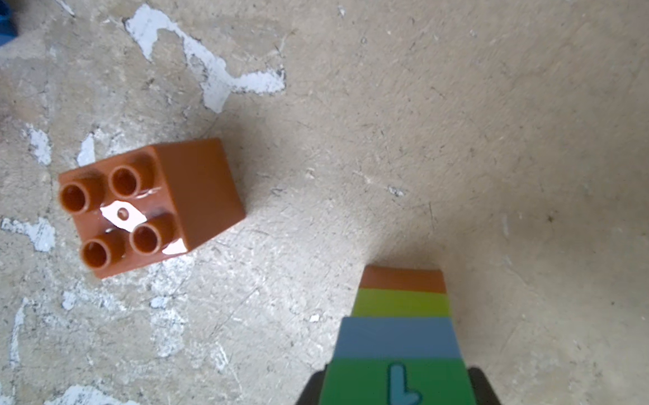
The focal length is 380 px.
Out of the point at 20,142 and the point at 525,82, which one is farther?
the point at 20,142

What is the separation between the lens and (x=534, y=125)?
0.127 metres

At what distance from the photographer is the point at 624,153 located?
0.399 ft

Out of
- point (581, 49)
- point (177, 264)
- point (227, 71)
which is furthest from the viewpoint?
point (177, 264)

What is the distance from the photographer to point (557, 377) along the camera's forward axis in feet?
0.472

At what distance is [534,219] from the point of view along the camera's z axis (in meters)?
0.134

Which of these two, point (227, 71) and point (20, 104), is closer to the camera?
point (227, 71)

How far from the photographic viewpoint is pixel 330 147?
146mm

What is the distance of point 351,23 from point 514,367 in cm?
14.3

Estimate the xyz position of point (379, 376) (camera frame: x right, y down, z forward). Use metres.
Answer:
(0.013, 0.036, 0.085)

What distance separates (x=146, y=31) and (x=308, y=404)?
136mm

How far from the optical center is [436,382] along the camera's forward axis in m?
0.081

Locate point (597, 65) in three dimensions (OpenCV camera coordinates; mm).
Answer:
(99, -46, 118)

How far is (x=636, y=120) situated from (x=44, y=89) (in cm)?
22.6

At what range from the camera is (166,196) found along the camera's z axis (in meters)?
0.119

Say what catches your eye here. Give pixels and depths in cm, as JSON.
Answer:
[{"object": "striped lego column", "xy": [401, 337], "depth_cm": 9.8}, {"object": "loose orange brick", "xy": [148, 208], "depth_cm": 12.2}]

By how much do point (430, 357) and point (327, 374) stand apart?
0.080ft

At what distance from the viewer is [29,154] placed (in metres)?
0.173
